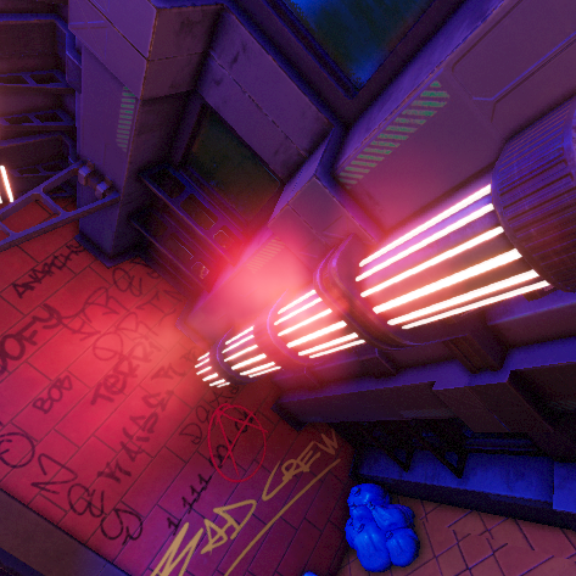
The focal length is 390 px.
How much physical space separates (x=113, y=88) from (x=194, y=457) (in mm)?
5582

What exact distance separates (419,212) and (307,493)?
6.44 meters

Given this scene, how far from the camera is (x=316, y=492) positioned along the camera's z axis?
744cm

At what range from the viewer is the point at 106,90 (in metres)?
3.94

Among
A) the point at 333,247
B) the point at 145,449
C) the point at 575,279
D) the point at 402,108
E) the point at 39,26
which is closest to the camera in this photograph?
the point at 575,279

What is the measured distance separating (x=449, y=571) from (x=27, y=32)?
859 centimetres

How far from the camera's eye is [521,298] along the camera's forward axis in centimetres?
334

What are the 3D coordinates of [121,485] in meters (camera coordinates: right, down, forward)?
(-2.63, 3.14, 6.06)

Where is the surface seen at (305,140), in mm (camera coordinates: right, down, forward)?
(159, -1288, 3548)

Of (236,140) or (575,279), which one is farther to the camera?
(236,140)

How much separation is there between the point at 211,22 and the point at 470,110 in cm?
218

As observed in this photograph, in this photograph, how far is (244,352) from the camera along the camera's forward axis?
513 centimetres

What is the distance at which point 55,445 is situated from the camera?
5.86 m

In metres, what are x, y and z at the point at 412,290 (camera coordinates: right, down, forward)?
(0.86, 0.03, 2.66)

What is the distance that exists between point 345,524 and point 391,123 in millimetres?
7654

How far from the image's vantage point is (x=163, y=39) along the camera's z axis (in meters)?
3.09

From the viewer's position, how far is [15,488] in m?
5.49

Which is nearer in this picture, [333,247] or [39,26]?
[333,247]

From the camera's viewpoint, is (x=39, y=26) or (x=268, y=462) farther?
(x=268, y=462)

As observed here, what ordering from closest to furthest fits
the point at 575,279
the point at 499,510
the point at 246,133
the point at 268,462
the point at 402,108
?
1. the point at 575,279
2. the point at 402,108
3. the point at 246,133
4. the point at 499,510
5. the point at 268,462

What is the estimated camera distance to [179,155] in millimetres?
4872

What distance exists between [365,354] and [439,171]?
2.93 meters

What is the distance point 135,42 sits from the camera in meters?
3.13
